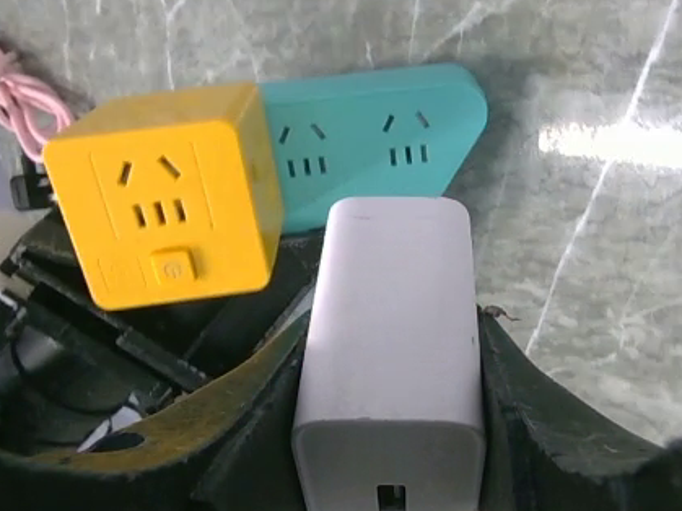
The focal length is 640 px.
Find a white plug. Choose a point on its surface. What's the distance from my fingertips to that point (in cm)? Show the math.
Where the fingertips would meet: at (398, 322), depth ≈ 14.9 cm
White plug: at (384, 358), depth ≈ 10.6 cm
Ahead = object depth − fingertip depth = 10.6 − 14.9 = -4.3 cm
Right of the fingertips ≈ -0.1 cm
Down from the fingertips ≈ 0.1 cm
Distance = √(ahead² + right² + down²) = √((-4.3)² + (-0.1)² + 0.1²) = 4.3 cm
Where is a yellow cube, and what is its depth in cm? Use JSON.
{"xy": [168, 189], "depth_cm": 19.6}
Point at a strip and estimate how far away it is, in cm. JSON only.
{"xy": [376, 139], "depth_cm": 26.4}
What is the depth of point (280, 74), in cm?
35.5
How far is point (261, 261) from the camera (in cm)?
21.2
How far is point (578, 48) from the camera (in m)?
0.247
